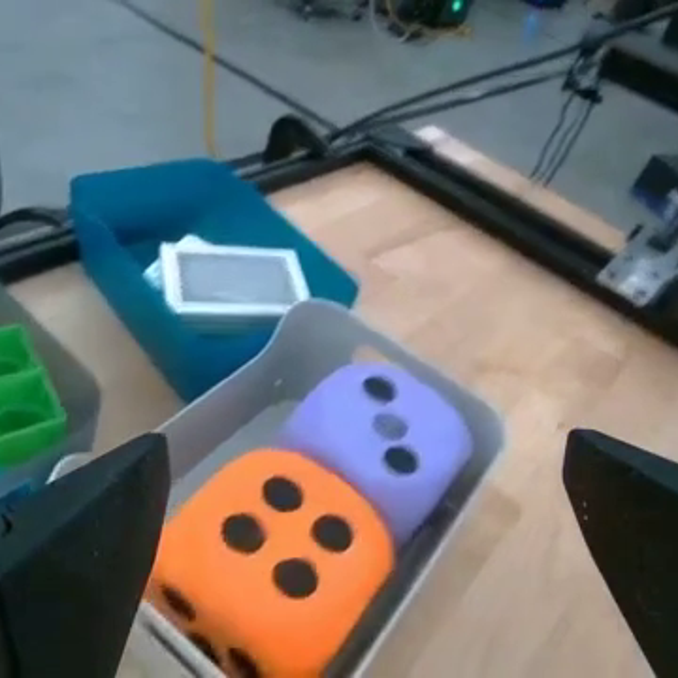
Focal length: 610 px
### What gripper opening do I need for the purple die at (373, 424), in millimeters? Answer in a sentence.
The physical width of the purple die at (373, 424) comes out to 75 millimeters.

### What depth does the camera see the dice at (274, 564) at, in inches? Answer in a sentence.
In this image, the depth of the dice at (274, 564) is roughly 8.9 inches.

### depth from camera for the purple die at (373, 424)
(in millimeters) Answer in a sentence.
The purple die at (373, 424) lies at roughly 290 millimeters from the camera.

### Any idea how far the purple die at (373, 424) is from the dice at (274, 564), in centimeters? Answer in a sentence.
The estimated distance from the dice at (274, 564) to the purple die at (373, 424) is 8.8 centimeters.

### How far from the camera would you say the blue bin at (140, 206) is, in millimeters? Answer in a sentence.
Relative to the camera, the blue bin at (140, 206) sits at a depth of 460 millimeters.

